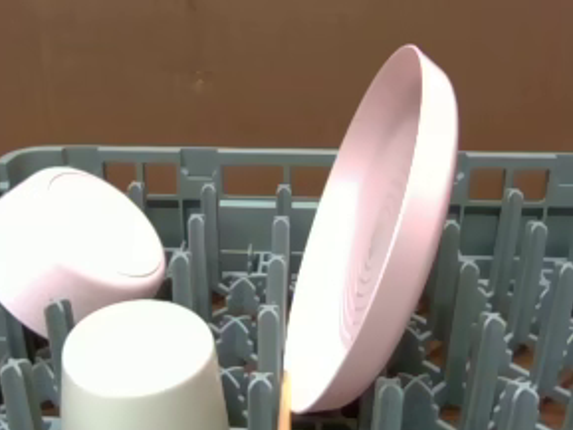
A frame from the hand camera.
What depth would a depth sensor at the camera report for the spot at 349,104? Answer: ~60.2 cm
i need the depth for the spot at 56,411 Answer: ~35.8 cm
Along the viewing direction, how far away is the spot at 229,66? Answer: ~59.8 cm
